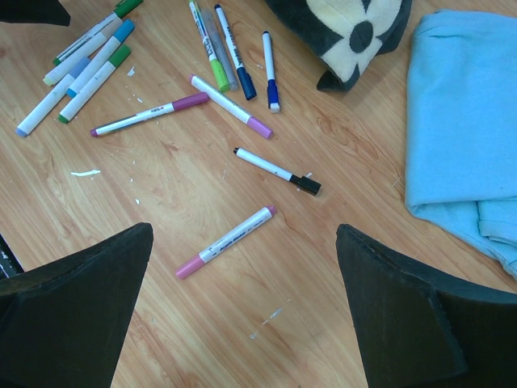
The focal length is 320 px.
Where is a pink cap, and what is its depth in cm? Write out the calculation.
Position in the image: (195, 263)
Opposite edges: (178, 276), (201, 259)
Size in pixels = √((201 − 178)² + (276 − 259)²) = 29 px
Physical size ≈ 2.8 cm
Distance = focal length × physical size ÷ size in pixels = 320 × 2.8 ÷ 29 = 30.9 cm
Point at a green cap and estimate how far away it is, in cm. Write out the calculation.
Position in the image: (121, 54)
Opposite edges: (112, 63), (129, 47)
Size in pixels = √((129 − 112)² + (63 − 47)²) = 23 px
Physical size ≈ 3.0 cm
Distance = focal length × physical size ÷ size in pixels = 320 × 3.0 ÷ 23 = 41.7 cm
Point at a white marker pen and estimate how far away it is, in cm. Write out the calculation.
Position in the image: (208, 254)
Opposite edges: (178, 276), (274, 207)
Size in pixels = √((274 − 178)² + (276 − 207)²) = 118 px
Physical size ≈ 12.2 cm
Distance = focal length × physical size ÷ size in pixels = 320 × 12.2 ÷ 118 = 33.1 cm
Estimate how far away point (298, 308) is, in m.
0.32
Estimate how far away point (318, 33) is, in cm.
30.6
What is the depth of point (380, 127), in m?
0.37
